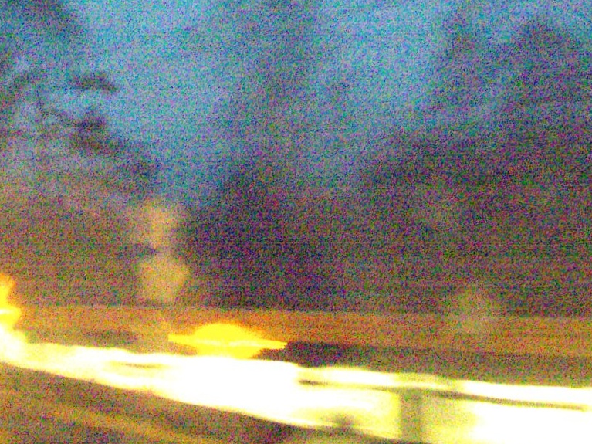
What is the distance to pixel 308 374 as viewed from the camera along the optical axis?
1584 cm

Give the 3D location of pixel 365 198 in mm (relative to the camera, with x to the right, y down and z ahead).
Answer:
(4884, -1630, 56792)

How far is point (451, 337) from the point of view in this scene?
38.7ft

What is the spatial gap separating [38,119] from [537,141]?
3089cm

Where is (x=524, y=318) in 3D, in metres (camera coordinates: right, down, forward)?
(3.23, 1.35, 11.35)

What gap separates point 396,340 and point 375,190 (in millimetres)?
44822

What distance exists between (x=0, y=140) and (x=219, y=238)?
2464cm

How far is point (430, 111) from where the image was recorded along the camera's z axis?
120ft

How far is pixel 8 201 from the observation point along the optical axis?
52.5 metres

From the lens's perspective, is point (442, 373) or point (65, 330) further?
point (65, 330)

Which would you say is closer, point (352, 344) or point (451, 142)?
point (352, 344)

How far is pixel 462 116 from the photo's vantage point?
1479 inches

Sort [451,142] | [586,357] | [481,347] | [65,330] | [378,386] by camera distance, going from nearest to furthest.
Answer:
[586,357]
[481,347]
[378,386]
[65,330]
[451,142]

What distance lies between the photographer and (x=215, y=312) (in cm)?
1444

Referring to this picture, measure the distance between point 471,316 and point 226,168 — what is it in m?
20.1

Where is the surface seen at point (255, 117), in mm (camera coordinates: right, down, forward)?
(-1741, -4233, 32591)

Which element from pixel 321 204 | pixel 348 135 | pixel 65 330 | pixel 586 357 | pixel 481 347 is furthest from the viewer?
pixel 348 135

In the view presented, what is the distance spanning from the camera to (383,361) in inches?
489

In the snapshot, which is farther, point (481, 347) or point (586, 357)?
point (481, 347)

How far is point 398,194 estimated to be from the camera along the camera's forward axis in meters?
53.3

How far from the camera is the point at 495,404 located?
11.3 m

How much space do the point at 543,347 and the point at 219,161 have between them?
20392 millimetres

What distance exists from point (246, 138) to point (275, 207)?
3734 millimetres
